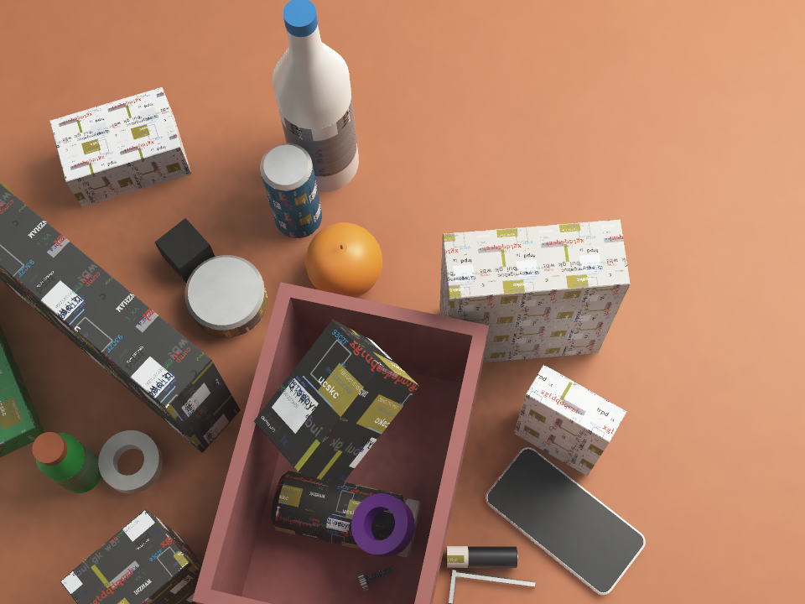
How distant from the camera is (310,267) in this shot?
1.258 metres

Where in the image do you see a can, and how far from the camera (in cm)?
[292, 190], 120.8 cm

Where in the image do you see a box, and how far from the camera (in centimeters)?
[335, 404], 104.2 centimeters

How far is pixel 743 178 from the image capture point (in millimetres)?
1346

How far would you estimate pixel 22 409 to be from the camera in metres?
1.231

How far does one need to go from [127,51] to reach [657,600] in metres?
0.855

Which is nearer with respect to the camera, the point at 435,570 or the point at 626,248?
the point at 435,570

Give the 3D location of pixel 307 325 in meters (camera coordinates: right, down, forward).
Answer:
(-0.095, 0.023, 1.197)

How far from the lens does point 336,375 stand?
1052mm

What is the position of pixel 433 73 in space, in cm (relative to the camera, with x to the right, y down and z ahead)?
(3.6, -26.6, 139.7)

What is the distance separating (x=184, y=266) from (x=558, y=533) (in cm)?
47.9

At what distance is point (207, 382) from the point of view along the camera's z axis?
1.121 meters

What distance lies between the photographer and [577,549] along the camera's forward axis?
1204mm

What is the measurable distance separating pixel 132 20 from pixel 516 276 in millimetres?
627

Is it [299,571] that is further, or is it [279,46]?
[279,46]

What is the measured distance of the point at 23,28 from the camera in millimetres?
1426

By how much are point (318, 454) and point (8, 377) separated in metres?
0.391

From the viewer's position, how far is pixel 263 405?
3.630ft
